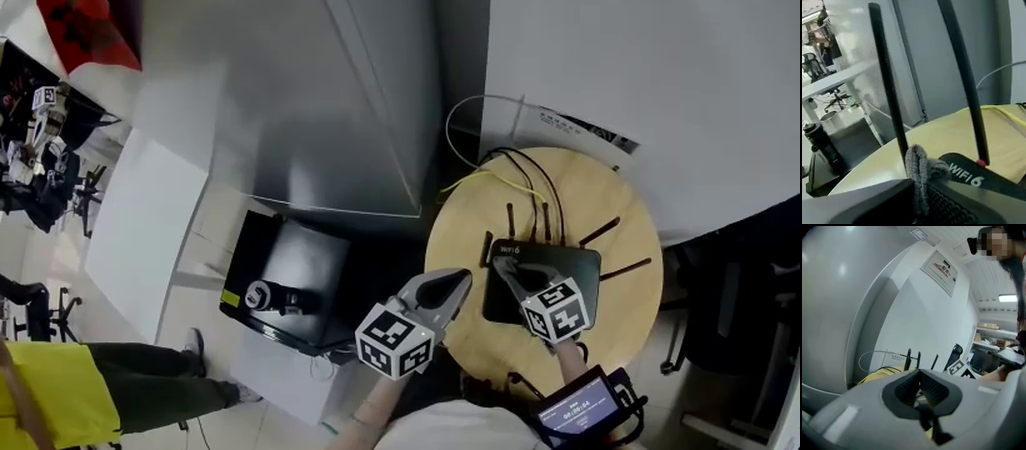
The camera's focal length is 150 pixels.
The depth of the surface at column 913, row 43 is 302 mm.
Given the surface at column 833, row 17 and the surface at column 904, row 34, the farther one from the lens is the surface at column 833, row 17.
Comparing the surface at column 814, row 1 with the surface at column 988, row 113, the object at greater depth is the surface at column 814, row 1.
